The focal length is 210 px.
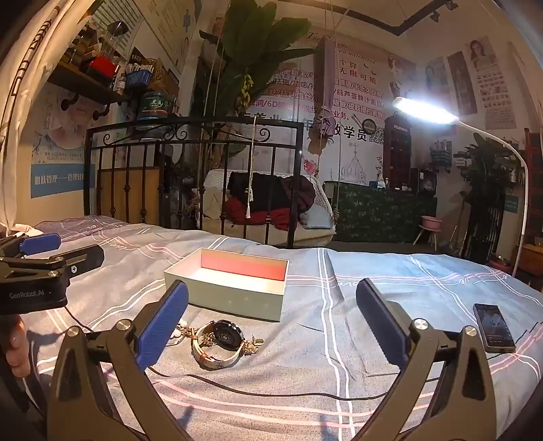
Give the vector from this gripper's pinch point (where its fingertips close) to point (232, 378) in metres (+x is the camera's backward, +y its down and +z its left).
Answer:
(-0.023, 0.113, 0.037)

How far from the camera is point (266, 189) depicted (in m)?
1.782

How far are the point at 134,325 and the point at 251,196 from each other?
98.1 centimetres

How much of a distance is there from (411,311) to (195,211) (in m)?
1.468

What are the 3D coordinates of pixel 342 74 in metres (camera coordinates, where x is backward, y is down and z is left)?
(-2.530, -2.244, -1.109)

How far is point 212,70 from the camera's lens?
2.023m

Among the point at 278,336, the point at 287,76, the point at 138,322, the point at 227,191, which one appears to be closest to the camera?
the point at 138,322

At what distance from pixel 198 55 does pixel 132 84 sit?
1.590 m

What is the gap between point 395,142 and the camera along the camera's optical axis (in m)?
2.667

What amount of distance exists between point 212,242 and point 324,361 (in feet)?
1.534

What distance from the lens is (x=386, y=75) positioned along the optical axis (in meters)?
2.568

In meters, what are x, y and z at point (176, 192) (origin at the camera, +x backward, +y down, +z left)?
(-2.266, -0.311, 1.099)

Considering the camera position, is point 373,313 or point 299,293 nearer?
point 373,313

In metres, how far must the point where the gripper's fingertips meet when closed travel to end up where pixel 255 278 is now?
0.317

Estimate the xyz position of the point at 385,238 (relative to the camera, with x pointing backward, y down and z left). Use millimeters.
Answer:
(-2504, 258, -1541)

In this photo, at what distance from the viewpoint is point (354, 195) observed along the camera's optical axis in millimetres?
2424

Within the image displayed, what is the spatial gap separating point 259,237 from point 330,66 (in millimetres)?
2461

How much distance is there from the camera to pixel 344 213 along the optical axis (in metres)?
2.437

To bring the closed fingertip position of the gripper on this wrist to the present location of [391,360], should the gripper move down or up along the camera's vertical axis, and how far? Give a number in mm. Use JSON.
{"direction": "down", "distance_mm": 19}

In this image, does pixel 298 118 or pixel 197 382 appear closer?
pixel 197 382

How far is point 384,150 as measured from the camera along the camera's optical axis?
2.767 m

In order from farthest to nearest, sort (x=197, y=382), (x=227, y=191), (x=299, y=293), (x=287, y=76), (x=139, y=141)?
(x=287, y=76)
(x=227, y=191)
(x=139, y=141)
(x=299, y=293)
(x=197, y=382)

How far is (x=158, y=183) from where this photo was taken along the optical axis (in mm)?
963

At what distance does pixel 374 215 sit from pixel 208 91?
2.534 metres

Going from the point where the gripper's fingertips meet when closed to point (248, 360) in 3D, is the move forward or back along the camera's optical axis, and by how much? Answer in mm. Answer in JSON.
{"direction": "forward", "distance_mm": 66}

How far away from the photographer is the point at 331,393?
14.0 centimetres

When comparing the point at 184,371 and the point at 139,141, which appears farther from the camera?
the point at 139,141
